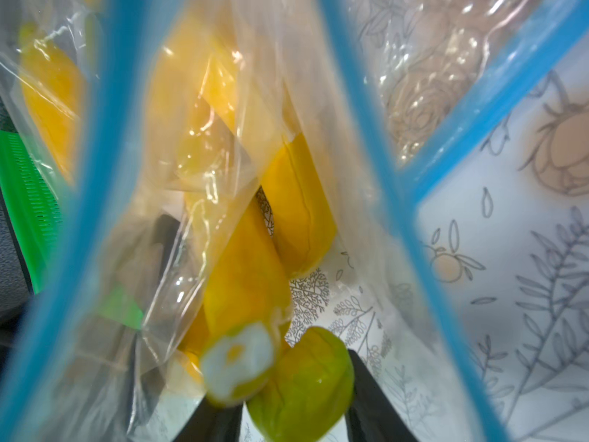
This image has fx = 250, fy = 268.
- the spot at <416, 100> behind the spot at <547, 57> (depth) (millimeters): 21
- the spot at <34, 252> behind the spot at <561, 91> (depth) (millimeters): 134
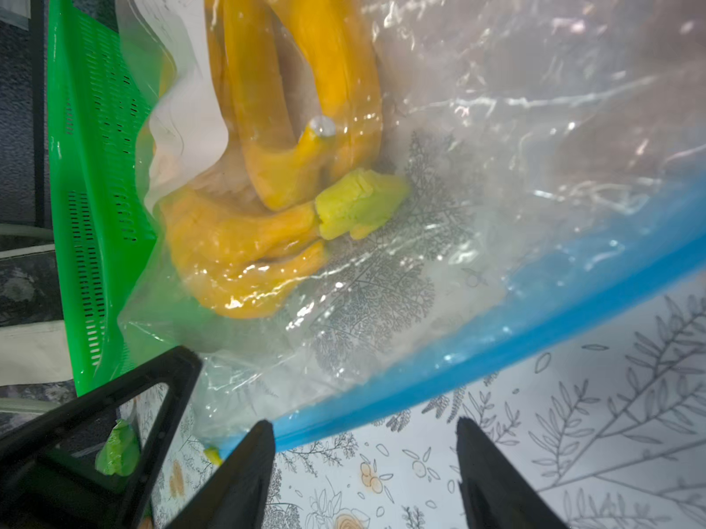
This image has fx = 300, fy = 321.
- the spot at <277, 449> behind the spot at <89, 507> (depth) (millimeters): 121
